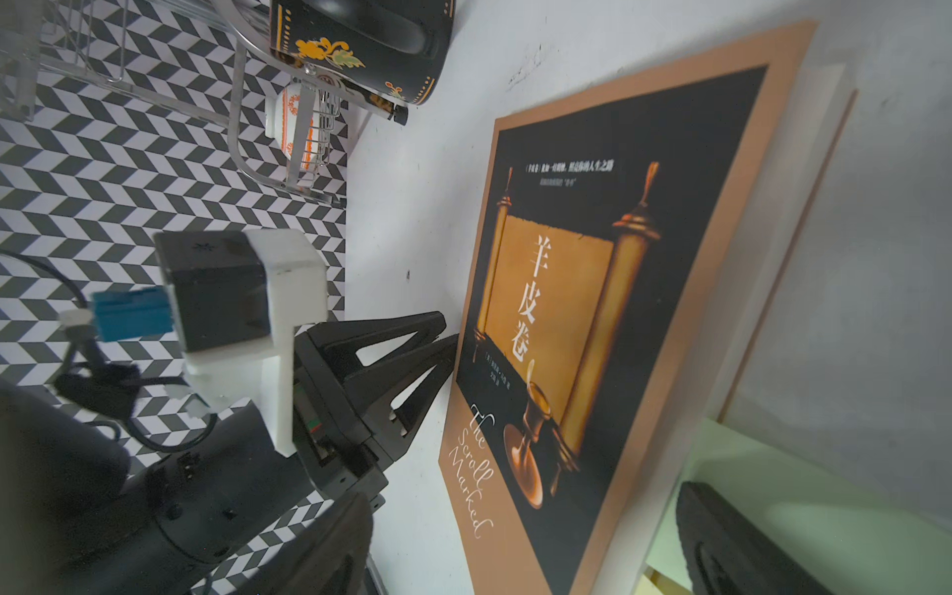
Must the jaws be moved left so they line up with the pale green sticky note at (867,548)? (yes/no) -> no
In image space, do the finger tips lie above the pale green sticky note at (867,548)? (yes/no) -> Yes.
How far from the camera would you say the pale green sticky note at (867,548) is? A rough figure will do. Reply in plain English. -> Looks like 0.07 m.
